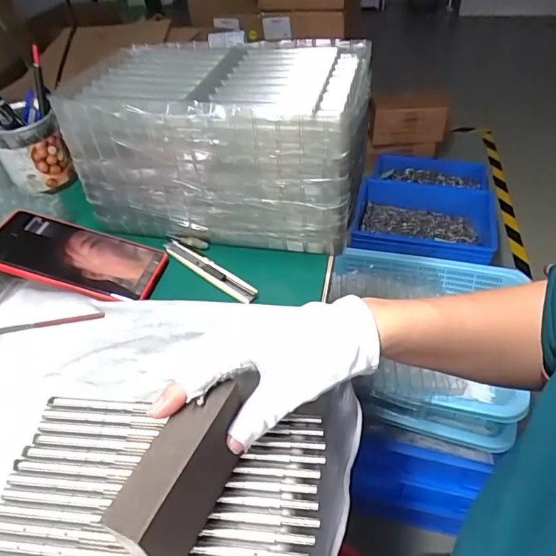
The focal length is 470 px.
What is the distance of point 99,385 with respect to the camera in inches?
14.72

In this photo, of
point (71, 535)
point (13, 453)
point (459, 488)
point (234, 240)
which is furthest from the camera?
point (459, 488)

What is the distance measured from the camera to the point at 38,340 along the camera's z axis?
415 millimetres

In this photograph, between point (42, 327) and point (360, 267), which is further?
point (360, 267)

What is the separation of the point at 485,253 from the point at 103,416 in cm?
112.7

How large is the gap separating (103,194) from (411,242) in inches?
37.95

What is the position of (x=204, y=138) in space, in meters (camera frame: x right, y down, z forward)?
(-0.064, -0.121, 0.403)

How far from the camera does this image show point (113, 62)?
0.482 metres

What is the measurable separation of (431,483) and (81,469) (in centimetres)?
66.5

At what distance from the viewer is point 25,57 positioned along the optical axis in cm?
159.2

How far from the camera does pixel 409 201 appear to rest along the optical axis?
1476mm

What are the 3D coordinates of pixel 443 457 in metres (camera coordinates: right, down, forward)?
(0.266, 0.289, 0.747)

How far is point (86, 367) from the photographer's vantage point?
38.4cm

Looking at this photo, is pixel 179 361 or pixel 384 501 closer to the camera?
pixel 179 361

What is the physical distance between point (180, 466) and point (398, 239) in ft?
3.697

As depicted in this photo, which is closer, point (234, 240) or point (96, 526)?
point (96, 526)

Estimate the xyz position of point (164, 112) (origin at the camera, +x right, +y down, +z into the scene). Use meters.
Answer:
(-0.098, -0.143, 0.401)

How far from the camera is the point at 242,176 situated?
1.384 ft

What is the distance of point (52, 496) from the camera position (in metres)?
0.310

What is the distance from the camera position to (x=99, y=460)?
12.85 inches

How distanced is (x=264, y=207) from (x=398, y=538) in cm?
105.8

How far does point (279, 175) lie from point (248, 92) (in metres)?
0.162

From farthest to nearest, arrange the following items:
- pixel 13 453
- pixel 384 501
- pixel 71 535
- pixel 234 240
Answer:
pixel 384 501, pixel 234 240, pixel 13 453, pixel 71 535
